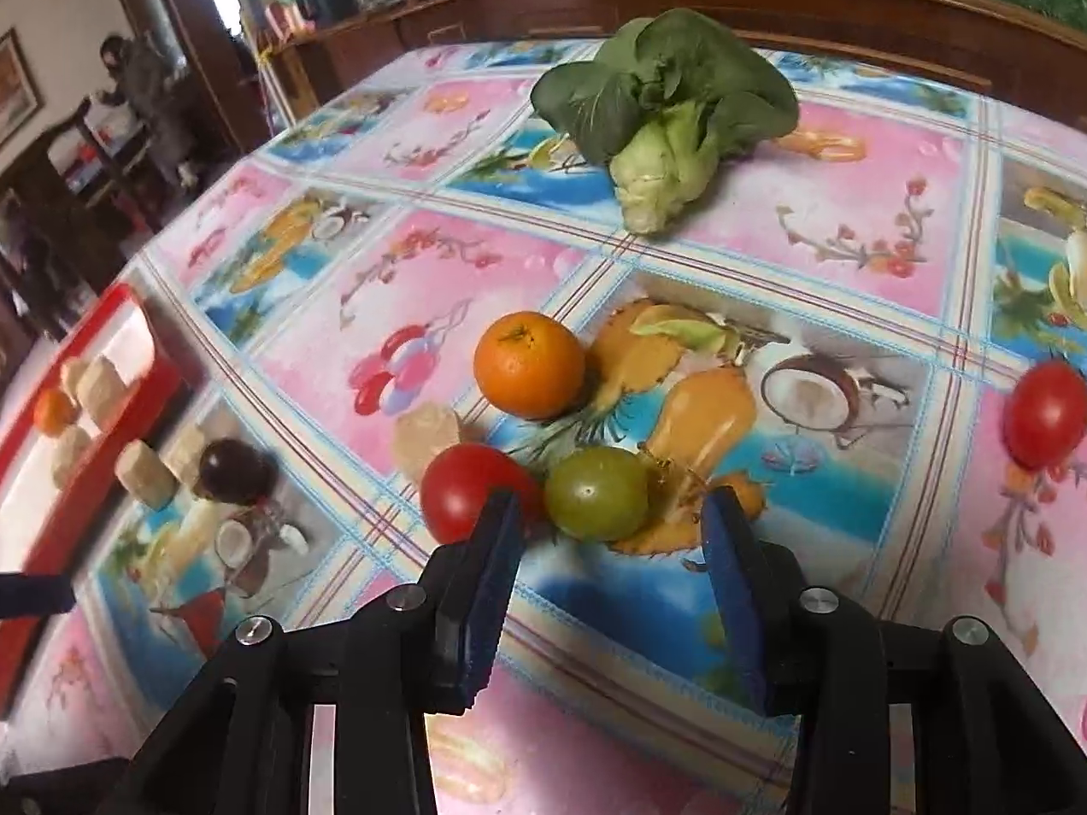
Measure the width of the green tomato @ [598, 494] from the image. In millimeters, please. That'd be about 28 millimeters.
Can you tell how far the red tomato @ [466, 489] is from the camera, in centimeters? It's about 12.5 centimeters away.
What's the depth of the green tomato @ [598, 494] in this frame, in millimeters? Roughly 125 millimeters.
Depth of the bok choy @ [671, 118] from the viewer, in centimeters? I'd say 20.4 centimeters.
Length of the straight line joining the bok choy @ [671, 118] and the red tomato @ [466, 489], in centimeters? It's about 16.8 centimeters.
